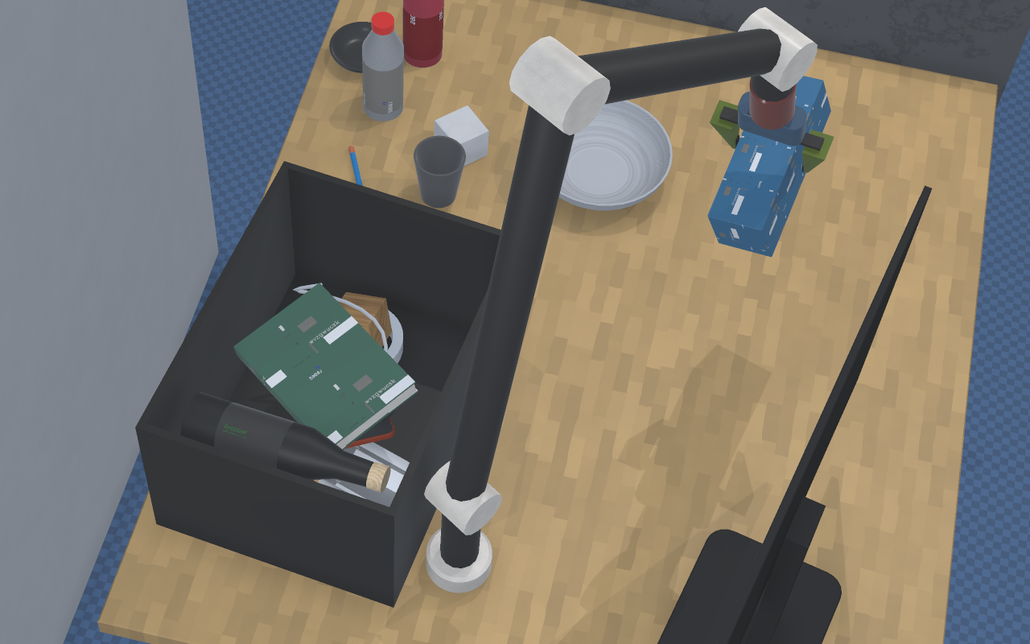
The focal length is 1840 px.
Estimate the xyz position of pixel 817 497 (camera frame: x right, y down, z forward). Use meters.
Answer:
(0.368, 0.214, 2.240)

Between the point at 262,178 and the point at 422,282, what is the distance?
1345mm

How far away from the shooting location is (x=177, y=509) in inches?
83.36

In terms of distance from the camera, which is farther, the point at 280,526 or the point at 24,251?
the point at 24,251

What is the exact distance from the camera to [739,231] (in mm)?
2034

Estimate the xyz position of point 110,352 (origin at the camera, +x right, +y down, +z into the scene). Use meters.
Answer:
(-0.639, 0.048, 2.913)

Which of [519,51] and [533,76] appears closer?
[533,76]

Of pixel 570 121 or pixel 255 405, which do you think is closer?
pixel 570 121

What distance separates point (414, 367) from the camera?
231.0cm

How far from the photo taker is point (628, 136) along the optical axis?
2.530 m

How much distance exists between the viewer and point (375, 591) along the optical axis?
6.914ft

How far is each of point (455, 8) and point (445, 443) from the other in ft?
2.657

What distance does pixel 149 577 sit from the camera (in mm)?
2130

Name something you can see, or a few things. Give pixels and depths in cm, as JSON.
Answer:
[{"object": "bowl", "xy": [616, 158], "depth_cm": 251.9}, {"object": "cup", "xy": [438, 169], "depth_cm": 246.6}]

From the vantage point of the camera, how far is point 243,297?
2.191m

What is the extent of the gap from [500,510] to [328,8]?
6.176ft

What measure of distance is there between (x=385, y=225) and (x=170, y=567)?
0.477 m

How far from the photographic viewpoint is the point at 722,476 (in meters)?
2.250
